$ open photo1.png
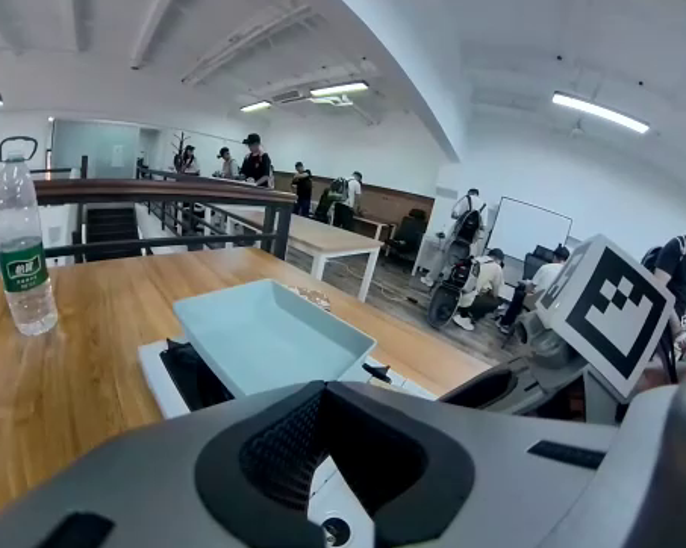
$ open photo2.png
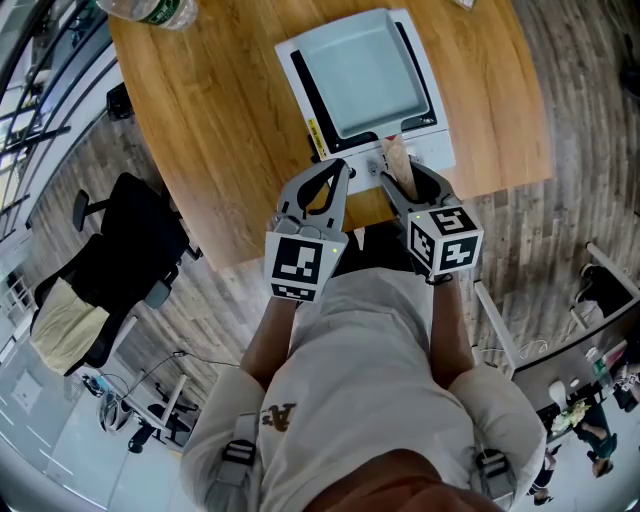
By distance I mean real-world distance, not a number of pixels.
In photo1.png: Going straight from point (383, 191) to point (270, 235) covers 401.8 cm.
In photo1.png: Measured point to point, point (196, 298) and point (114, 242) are 71.6 cm apart.
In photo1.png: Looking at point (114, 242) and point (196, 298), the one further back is point (114, 242).
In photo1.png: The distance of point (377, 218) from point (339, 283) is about 243.0 cm.
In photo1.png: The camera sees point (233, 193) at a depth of 88.2 cm.
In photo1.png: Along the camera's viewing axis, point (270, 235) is 116.0 cm out.
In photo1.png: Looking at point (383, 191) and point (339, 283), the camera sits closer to point (339, 283).
